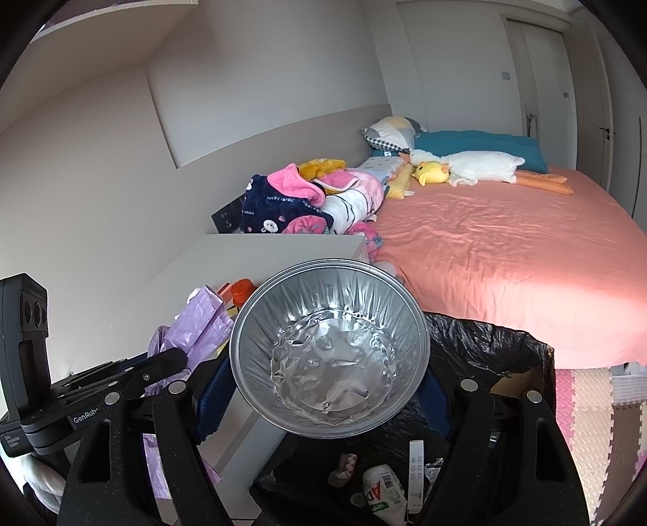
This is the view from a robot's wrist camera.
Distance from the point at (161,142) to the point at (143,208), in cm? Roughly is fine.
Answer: 19 centimetres
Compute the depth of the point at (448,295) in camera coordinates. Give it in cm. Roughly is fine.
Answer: 74 centimetres
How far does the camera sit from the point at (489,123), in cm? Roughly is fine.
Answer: 187 centimetres
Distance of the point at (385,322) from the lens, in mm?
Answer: 116 millimetres
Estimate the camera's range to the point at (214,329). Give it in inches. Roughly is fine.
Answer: 6 inches
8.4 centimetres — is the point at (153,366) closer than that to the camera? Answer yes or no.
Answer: No
